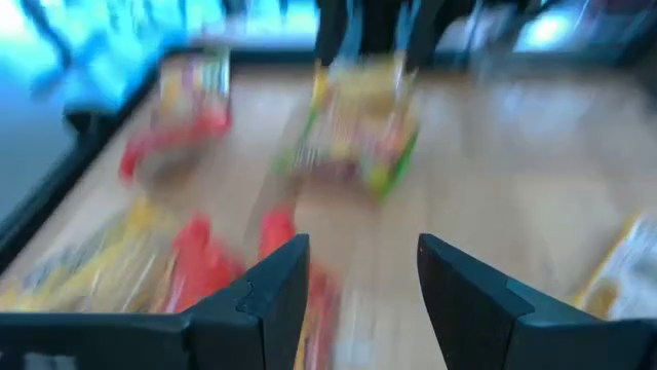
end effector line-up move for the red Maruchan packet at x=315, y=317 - Left 2.2 cm, then down 11.6 cm
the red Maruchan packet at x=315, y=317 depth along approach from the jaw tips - 10.0 cm
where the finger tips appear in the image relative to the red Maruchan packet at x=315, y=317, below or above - Above
